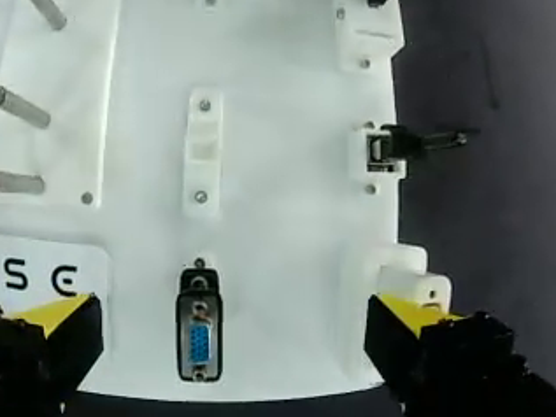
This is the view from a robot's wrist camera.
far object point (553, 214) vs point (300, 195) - Point (553, 214)
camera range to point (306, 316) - 17.0 centimeters
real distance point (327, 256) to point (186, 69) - 10.9 centimeters
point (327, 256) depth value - 17.2 centimeters
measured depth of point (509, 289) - 20.5 centimeters
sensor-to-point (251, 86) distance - 16.4 centimeters
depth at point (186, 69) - 15.9 centimeters
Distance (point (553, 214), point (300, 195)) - 19.4 centimeters
